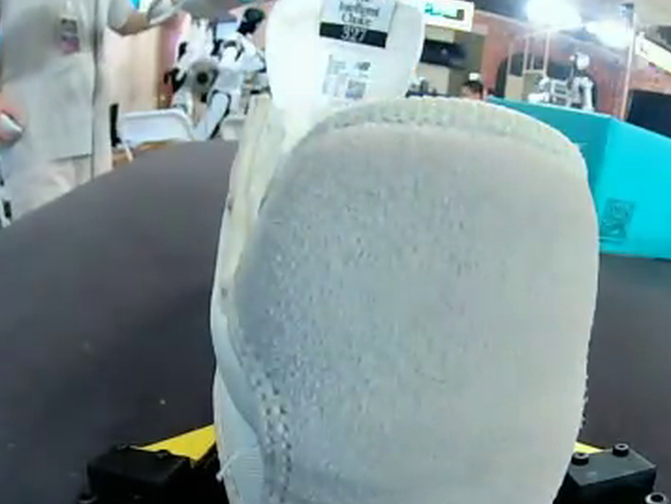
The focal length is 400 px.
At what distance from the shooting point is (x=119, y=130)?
177.1cm

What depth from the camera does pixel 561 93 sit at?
13.035 ft

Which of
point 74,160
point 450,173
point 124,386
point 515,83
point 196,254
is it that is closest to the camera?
point 450,173

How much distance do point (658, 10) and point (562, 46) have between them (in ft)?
6.27

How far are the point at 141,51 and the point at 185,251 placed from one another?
14.071 ft

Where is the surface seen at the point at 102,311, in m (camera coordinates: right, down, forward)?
(-0.147, 0.034, 0.216)

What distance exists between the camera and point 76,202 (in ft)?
1.43

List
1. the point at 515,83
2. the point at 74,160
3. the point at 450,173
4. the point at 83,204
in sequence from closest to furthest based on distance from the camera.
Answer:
the point at 450,173 < the point at 83,204 < the point at 74,160 < the point at 515,83

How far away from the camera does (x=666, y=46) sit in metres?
3.86

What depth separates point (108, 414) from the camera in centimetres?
14.2

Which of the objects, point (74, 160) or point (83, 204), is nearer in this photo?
point (83, 204)

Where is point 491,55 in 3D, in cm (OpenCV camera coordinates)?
(249.2, -333.4, 565.2)

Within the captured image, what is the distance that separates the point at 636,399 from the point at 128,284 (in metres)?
0.32

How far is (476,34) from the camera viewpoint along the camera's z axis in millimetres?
5565

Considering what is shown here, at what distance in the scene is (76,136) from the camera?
79.6 centimetres

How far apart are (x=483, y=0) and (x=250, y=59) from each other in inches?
199.98

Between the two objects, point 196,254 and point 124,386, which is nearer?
point 124,386

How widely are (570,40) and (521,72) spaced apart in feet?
3.43

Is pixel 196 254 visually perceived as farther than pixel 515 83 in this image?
No

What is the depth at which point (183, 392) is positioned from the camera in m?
0.16

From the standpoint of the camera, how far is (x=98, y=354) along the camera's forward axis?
17.8 cm

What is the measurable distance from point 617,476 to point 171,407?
6.38 inches

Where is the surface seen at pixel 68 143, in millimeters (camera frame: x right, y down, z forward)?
(-654, -274, 782)
